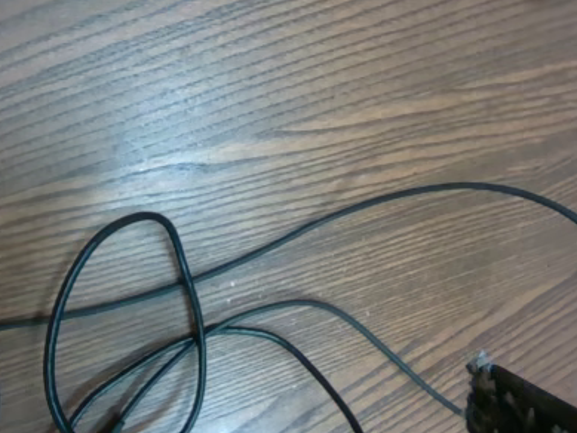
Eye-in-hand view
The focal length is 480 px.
The distance from the camera to the surface at (x=134, y=420) is 27.7cm.
The surface at (x=141, y=125) sits 27.3cm from the camera.
Measured from the camera, the surface at (x=456, y=209) is 36.1cm away.
The surface at (x=135, y=146) sits 27.2cm from the camera.
The distance separating the surface at (x=312, y=407) and the surface at (x=135, y=146) is roughly 20.3cm.
The estimated depth of the surface at (x=312, y=407) from the camera is 32.2cm.
